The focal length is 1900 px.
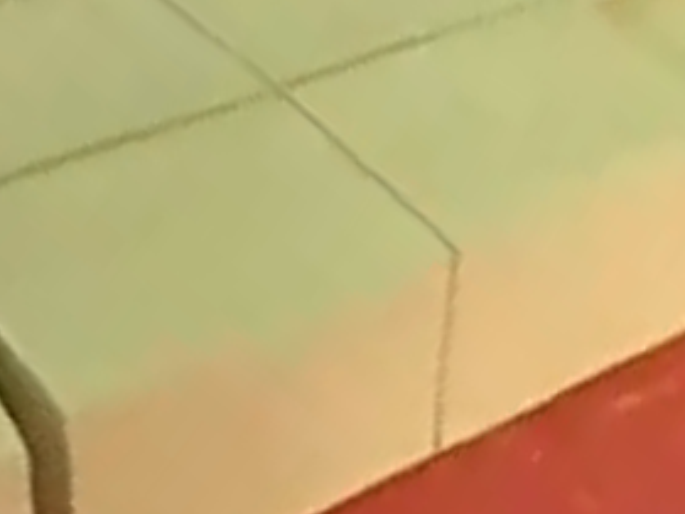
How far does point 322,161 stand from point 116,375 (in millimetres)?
106

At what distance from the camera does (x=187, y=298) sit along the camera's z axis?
0.664 meters

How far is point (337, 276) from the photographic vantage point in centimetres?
68.9

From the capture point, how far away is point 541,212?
0.776 m

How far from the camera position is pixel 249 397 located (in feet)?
2.234

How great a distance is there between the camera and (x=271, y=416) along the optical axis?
27.11 inches

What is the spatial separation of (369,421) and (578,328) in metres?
0.117

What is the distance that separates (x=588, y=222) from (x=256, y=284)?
17.0 cm

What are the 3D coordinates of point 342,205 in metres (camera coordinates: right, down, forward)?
(0.000, -0.019, 0.687)

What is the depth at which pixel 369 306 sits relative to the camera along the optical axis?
2.289 ft

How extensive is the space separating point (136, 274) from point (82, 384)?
0.045 meters

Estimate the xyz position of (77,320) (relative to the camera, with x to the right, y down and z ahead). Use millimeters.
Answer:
(-88, 21, 657)

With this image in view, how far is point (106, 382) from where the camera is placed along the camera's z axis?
64.9 centimetres

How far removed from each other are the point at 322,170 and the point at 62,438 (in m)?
0.131

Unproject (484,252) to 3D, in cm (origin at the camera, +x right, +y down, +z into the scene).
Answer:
(5.6, -0.2, 75.6)

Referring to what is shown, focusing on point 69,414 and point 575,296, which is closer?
point 69,414

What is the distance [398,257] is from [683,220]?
0.160 meters

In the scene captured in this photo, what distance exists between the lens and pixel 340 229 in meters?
0.686

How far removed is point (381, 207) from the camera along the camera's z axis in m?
0.695
